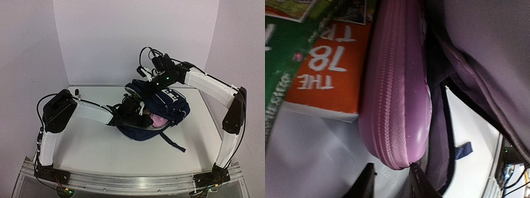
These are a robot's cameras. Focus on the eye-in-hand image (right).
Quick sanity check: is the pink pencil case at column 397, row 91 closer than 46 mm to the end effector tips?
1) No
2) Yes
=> 1
